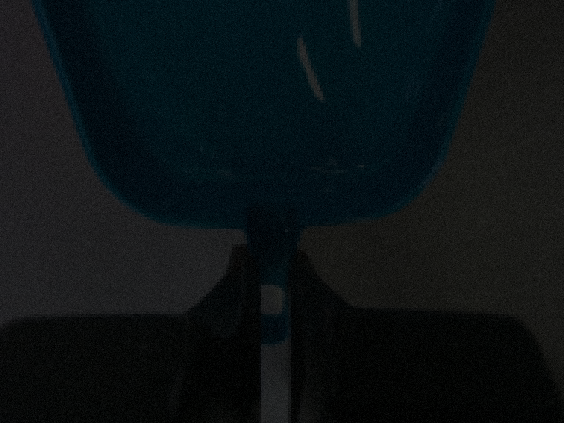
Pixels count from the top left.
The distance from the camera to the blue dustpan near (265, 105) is 4.8 inches.
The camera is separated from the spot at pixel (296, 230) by 4.8 inches.
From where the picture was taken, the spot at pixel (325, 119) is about 4.9 inches away.
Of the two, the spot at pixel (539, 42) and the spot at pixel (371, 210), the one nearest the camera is the spot at pixel (371, 210).
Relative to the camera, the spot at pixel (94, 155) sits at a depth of 4.1 inches.
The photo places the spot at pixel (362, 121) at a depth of 4.9 inches.
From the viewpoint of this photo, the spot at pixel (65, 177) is 13.3 inches away.
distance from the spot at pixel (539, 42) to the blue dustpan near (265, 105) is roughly 9.3 inches
